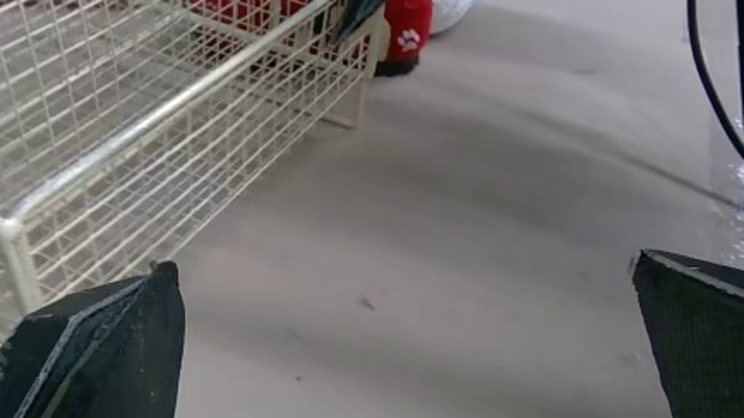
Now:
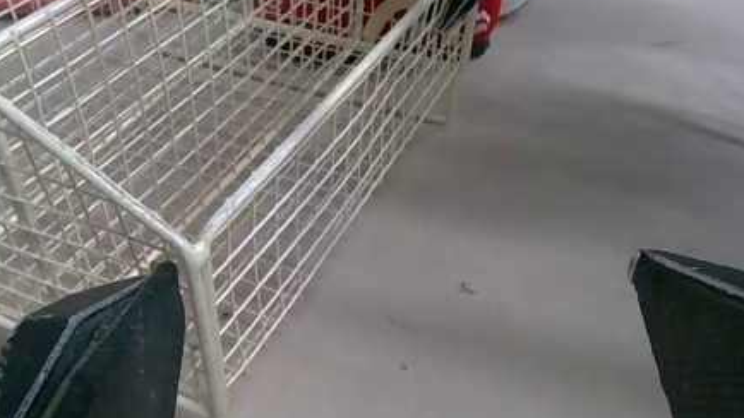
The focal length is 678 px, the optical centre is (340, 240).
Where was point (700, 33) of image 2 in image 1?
[620, 62]
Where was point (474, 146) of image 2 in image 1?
[390, 163]
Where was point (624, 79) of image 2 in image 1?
[543, 104]
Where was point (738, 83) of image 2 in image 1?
[649, 113]
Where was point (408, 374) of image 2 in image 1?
[300, 386]
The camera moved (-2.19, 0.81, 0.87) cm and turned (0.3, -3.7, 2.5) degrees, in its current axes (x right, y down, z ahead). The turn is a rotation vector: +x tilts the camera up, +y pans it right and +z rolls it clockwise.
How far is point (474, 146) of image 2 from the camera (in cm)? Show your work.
In image 1: (390, 163)
Lens distortion: small
With the camera's turn undone = (390, 163) rotated by (-0.3, 3.7, -2.5) degrees = (431, 163)
Parallax in x = 431 - 474 = -43 px
Pixels from centre = 431 - 340 = 91 px
Depth = (focal length * move right - pixels from centre * move ahead) / parallax = (678 * (-2.19) - 91 * 0.87) / (-43) = (-1484.82 - 79.17) / (-43) = -1563.99 / (-43) = 36.4 cm
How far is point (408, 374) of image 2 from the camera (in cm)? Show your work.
In image 1: (300, 386)
Lens distortion: small
With the camera's turn undone = (300, 386) rotated by (-0.3, 3.7, -2.5) degrees = (350, 390)
Parallax in x = 350 - 408 = -58 px
Pixels from centre = 350 - 340 = 10 px
Depth = (focal length * move right - pixels from centre * move ahead) / parallax = (678 * (-2.19) - 10 * 0.87) / (-58) = (-1484.82 - 8.7) / (-58) = -1493.52 / (-58) = 25.8 cm
